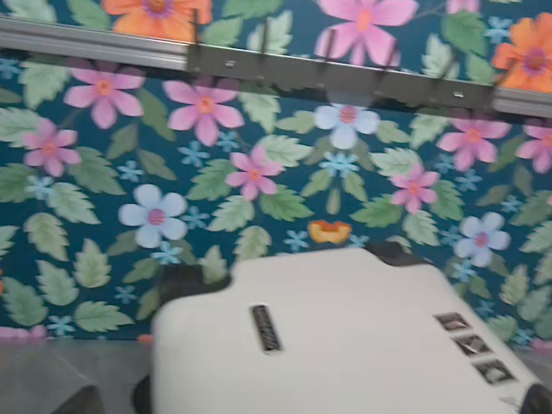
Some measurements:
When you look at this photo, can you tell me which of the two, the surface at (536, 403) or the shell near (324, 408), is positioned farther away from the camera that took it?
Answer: The more distant is the shell near (324, 408).
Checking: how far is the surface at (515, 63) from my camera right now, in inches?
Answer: Its depth is about 21.3 inches.
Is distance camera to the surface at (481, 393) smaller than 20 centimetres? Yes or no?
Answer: No.
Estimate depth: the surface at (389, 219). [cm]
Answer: Somewhere near 63.3 centimetres.
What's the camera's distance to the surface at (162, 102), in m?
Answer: I'd say 0.555 metres.
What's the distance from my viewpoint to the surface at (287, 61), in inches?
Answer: 20.8 inches.
